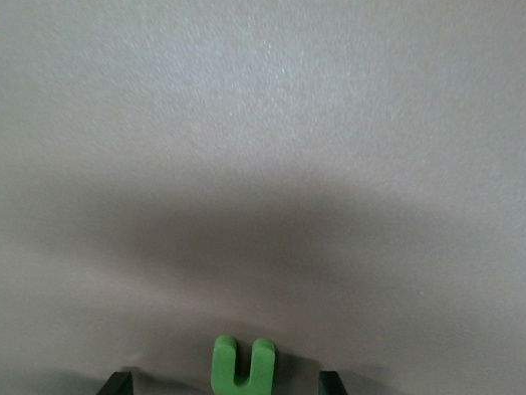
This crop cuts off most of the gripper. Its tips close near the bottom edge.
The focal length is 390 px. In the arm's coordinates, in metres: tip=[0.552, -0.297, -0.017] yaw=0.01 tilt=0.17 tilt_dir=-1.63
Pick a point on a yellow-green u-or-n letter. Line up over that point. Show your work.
Yellow-green u-or-n letter: pixel (237, 389)
Spot straight below the gripper: (225, 385)
Error right in the image ≈ 0.006 m
Error up in the image ≈ 0.010 m
Image right, in the arm's axes = (cos(yaw), sin(yaw)) = (cos(0.01), sin(0.01)) = (1.000, 0.010)
Image up, in the arm's axes = (-sin(yaw), cos(yaw)) = (-0.010, 1.000)
Move = error right × image right + error up × image up = 0.006 × (1.000, 0.010) + 0.010 × (-0.010, 1.000) = (0.006, 0.010) m
New position = tip + move = (0.552, -0.297) + (0.006, 0.010) = (0.558, -0.287) m
Distance to move = √(0.006² + 0.010²) = 0.012 m
Lined up to begin with (within 0.02 m)? 0.012 < 0.02, so yes
